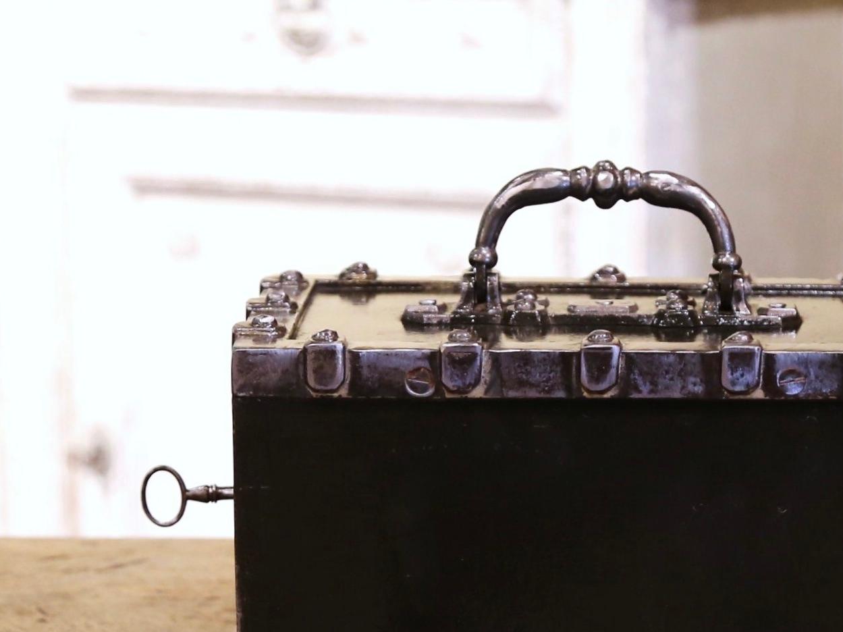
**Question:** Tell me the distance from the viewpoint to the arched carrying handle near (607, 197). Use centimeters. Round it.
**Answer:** 117 centimeters.

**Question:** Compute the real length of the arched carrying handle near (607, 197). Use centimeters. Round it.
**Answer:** 10 centimeters.

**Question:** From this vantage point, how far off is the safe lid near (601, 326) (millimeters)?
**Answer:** 1161 millimeters.

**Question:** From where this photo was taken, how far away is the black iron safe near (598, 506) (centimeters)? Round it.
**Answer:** 114 centimeters.

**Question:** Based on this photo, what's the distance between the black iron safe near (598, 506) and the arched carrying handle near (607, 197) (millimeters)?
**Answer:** 137 millimeters.

